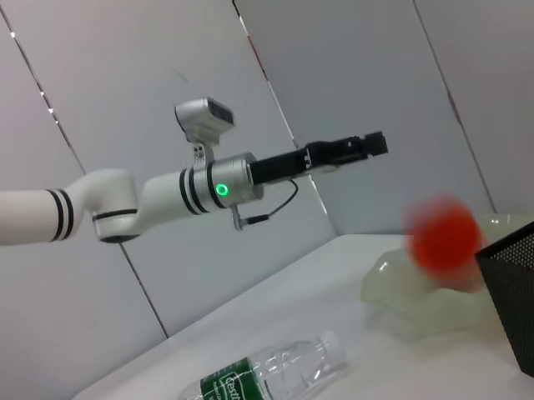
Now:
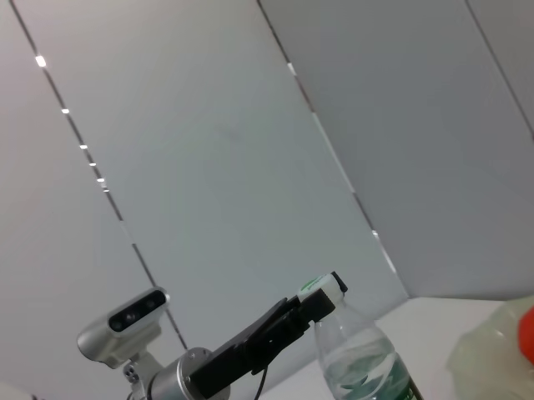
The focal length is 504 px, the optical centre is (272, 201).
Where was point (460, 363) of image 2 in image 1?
[376, 277]
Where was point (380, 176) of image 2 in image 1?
[318, 125]
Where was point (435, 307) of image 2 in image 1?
[358, 243]
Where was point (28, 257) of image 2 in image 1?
out of view
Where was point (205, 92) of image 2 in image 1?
[158, 34]
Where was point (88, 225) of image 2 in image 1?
[41, 157]
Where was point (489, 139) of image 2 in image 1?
[413, 95]
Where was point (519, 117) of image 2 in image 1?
[438, 78]
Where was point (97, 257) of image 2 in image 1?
[50, 188]
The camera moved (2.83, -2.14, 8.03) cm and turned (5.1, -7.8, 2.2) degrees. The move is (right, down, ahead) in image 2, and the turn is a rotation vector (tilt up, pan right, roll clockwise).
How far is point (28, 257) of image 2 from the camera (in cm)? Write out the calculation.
Match in image 1: out of view, so can't triangulate
Estimated depth ≈ 78.7 cm
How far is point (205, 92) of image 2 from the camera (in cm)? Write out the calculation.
Match in image 1: (158, 34)
Lens distortion: small
Without the rotation = (158, 34) rotated by (-5.1, 7.8, -2.2) degrees = (225, 88)
Parallax in x = 225 − 205 = 20 px
Pixels from centre = 225 − 272 = -47 px
Depth = (focal length × move right − pixels from centre × move ahead) ÷ parallax = (504 × 2.83 − (-47) × 8.03) ÷ 20 = (1426.32 − (-377.41)) ÷ 20 = 1803.73 ÷ 20 = 90.2 cm
